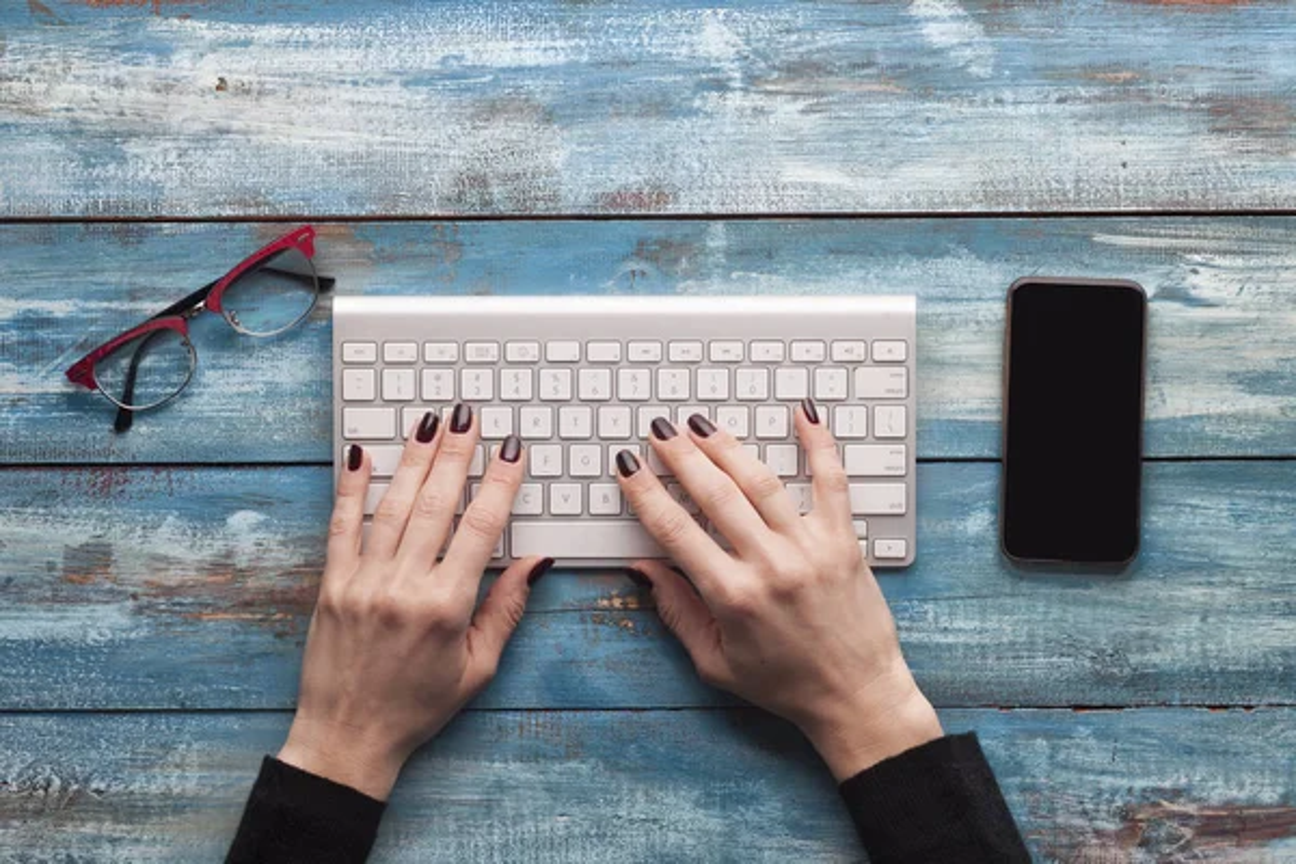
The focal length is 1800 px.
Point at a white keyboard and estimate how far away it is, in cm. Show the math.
Location: (627, 387)
Endpoints: (333, 383), (912, 413)
Apparent size = √((912 − 333)² + (413 − 383)²) = 580 px
True size ≈ 27.9 cm
Depth = focal length × true size ÷ apparent size = 1800 × 27.9 ÷ 580 = 86.6 cm
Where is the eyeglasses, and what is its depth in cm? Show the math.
Location: (230, 297)
Endpoints: (91, 389), (314, 255)
Apparent size = √((314 − 91)² + (389 − 255)²) = 260 px
True size ≈ 12.8 cm
Depth = focal length × true size ÷ apparent size = 1800 × 12.8 ÷ 260 = 88.6 cm
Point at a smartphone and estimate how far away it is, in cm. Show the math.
Location: (1072, 422)
Endpoints: (1068, 562), (1076, 279)
Apparent size = √((1076 − 1068)² + (562 − 279)²) = 283 px
True size ≈ 13.8 cm
Depth = focal length × true size ÷ apparent size = 1800 × 13.8 ÷ 283 = 87.8 cm
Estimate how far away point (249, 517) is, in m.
0.886
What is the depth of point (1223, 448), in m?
0.886
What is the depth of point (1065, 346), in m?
0.876
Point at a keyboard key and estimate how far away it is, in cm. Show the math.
Location: (584, 538)
Endpoints: (510, 536), (664, 551)
Apparent size = √((664 − 510)² + (551 − 536)²) = 155 px
True size ≈ 7.4 cm
Depth = focal length × true size ÷ apparent size = 1800 × 7.4 ÷ 155 = 85.9 cm
